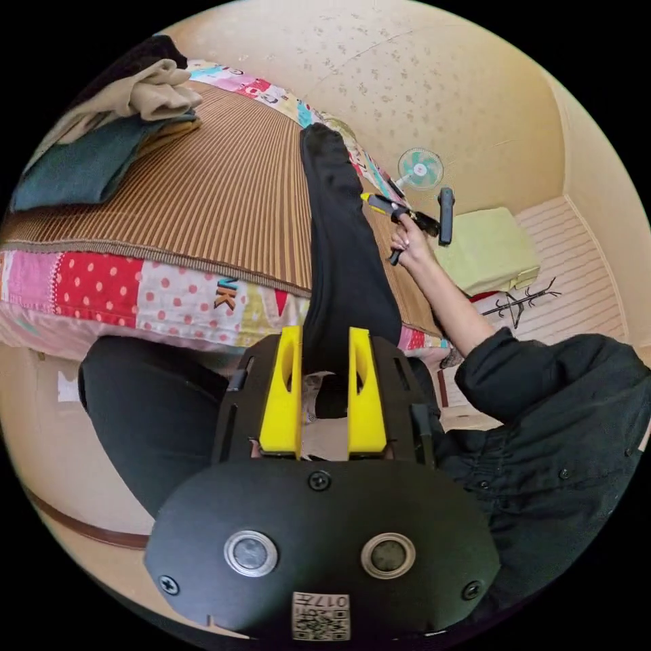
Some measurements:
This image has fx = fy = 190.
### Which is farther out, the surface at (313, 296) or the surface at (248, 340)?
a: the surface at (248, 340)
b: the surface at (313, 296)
b: the surface at (313, 296)

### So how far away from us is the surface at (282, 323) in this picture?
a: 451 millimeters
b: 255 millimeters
b: 255 millimeters

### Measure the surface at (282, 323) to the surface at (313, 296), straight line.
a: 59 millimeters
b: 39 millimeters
a: 59 millimeters

